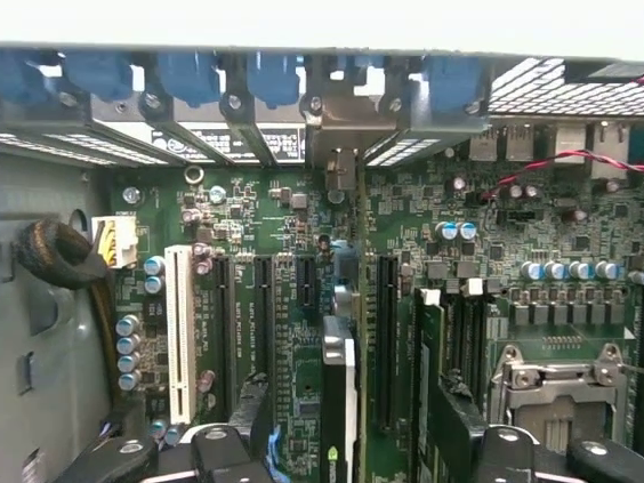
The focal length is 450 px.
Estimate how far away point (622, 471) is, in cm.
8.3
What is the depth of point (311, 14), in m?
0.073
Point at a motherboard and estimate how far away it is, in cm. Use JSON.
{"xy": [465, 275], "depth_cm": 22.8}
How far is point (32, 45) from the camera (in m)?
0.072
